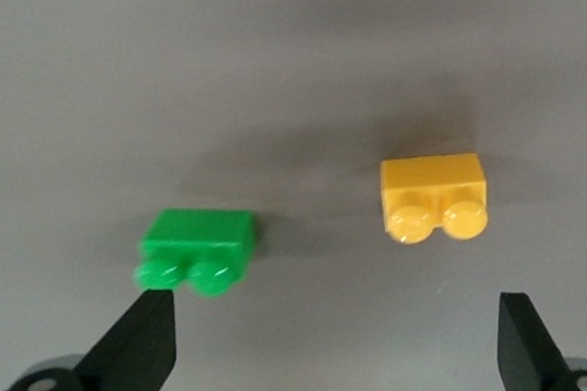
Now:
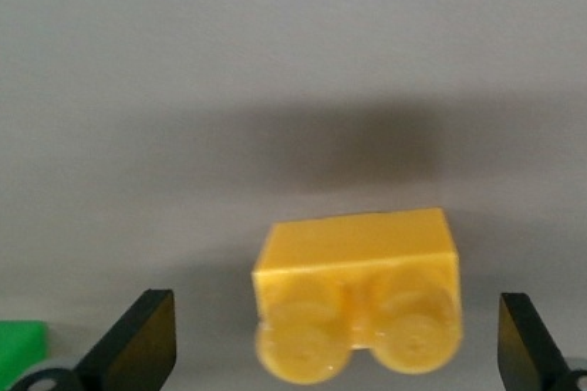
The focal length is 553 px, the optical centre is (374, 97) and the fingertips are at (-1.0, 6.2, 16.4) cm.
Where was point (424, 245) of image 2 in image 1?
[467, 176]
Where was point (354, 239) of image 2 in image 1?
[429, 172]
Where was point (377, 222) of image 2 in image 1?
[441, 161]
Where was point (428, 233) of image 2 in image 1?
[469, 169]
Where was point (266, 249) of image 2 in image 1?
[383, 177]
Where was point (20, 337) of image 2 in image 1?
[244, 219]
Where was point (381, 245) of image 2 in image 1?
[444, 175]
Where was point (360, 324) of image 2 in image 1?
[436, 215]
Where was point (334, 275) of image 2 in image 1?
[421, 191]
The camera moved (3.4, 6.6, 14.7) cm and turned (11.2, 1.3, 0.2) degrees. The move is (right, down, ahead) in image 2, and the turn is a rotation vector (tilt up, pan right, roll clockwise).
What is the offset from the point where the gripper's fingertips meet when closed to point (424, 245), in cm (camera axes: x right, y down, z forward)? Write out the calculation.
Same point in image 1: (467, 176)
Lens distortion: small
Without the rotation = (467, 176) rotated by (-11.2, -1.3, -0.2) degrees = (459, 290)
Parallax in y = 290 - 245 = 45 px
Pixels from centre = 290 - 97 = 193 px
Depth = (focal length · move down - pixels from centre · move ahead) / parallax = (553 · 6.6 - 193 · 14.7) / 45 = (3649.8 - 2837.1) / 45 = 812.7 / 45 = 18.1 cm
Right of the camera = (x - centre x) · depth / focal length = (424 - 374) · 18.1 / 553 = 1.6 cm
Down from the camera = (y - centre y) · depth / focal length = (245 - 97) · 18.1 / 553 = 4.8 cm
From the fingertips = (right, down, depth) - fingertips = (1.6, 4.8, 18.1) - (-1.0, 6.2, 16.4) = (2.6, -1.4, 1.7) cm
Is that point where the fingertips would close? no
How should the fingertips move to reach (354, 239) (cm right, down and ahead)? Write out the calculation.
Same point in image 1: (429, 172)
Lens distortion: small
Without the rotation = (429, 172) rotated by (-11.2, -1.3, -0.2) degrees = (419, 286)
Parallax in x = 419 - 354 = 65 px
Pixels from centre = 419 - 374 = 45 px
Depth = (focal length · move right - pixels from centre · move ahead) / parallax = (553 · 3.4 - 45 · 14.7) / 65 = (1880.2 - 661.5) / 65 = 1218.7 / 65 = 18.7 cm
Right of the camera = (x - centre x) · depth / focal length = (354 - 374) · 18.7 / 553 = -0.7 cm
Down from the camera = (y - centre y) · depth / focal length = (239 - 97) · 18.7 / 553 = 4.8 cm
From the fingertips = (right, down, depth) - fingertips = (-0.7, 4.8, 18.7) - (-1.0, 6.2, 16.4) = (0.3, -1.4, 2.3) cm
Is that point where the fingertips would close? no
